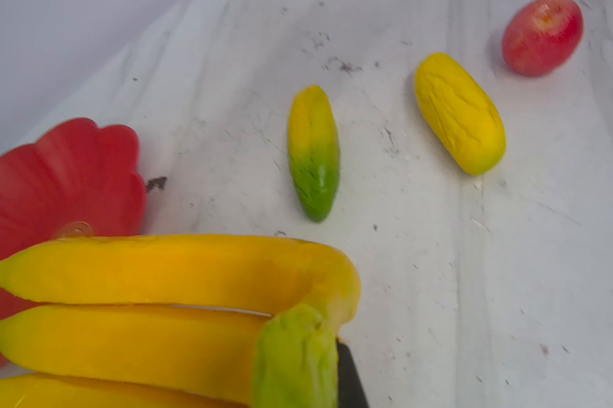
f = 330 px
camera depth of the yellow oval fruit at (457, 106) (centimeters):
27
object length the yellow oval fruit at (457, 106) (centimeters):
11
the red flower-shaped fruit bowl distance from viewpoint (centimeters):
38
